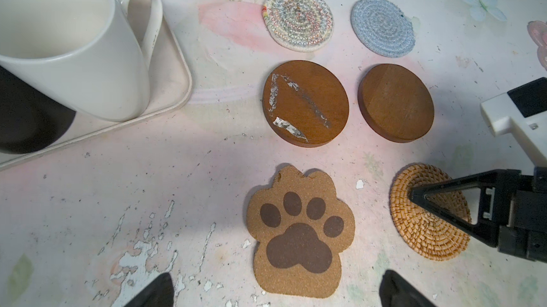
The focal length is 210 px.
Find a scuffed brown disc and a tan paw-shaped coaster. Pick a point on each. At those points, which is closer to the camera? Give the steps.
Scuffed brown disc: pixel (306, 104), depth ≈ 26.0 cm
Tan paw-shaped coaster: pixel (301, 225), depth ≈ 22.4 cm
Depths: 22.4 < 26.0
Closer: tan paw-shaped coaster
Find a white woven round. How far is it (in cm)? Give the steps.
Location: (297, 14)
Edges: (263, 7), (332, 30)
Size in pixels = √((332 - 263)² + (30 - 7)²) = 73 px
Actual size ≈ 10.3 cm
Distance = focal length × actual size / size in pixels = 210 × 10.3 / 73 = 29.6 cm
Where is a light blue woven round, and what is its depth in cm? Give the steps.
Location: (382, 26)
Edges: (357, 2), (408, 52)
Size in pixels = √((408 - 357)² + (52 - 2)²) = 71 px
Actual size ≈ 10.9 cm
Distance = focal length × actual size / size in pixels = 210 × 10.9 / 71 = 32.2 cm
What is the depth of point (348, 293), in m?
0.220
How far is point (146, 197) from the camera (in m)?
0.205
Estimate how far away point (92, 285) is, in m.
0.179
